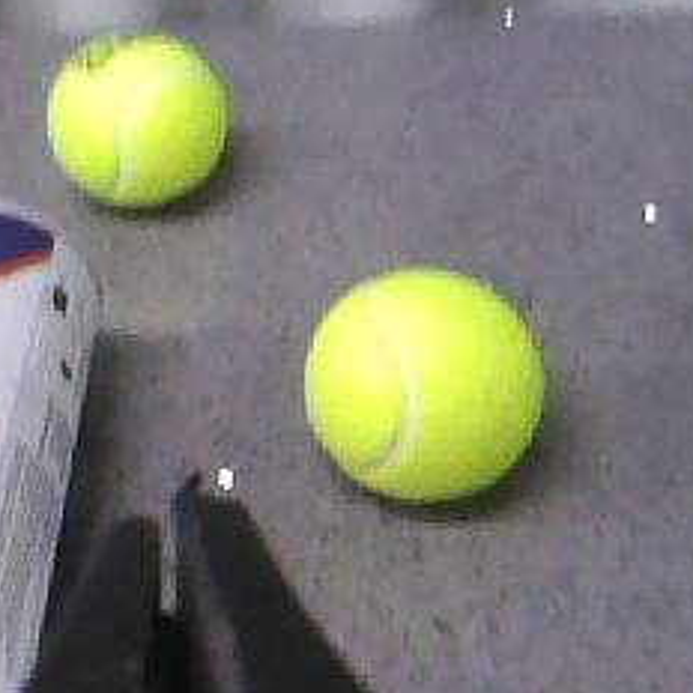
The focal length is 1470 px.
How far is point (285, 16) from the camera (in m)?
0.713
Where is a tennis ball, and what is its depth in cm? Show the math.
Position in the image: (422, 356)
Endpoints: (306, 385), (542, 385)
Apparent size = 542 - 306 = 236 px
Actual size ~ 6.4 cm
Depth = focal length * actual size / apparent size = 1470 * 6.4 / 236 = 39.9 cm
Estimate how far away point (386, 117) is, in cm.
60.5
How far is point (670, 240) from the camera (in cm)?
52.0
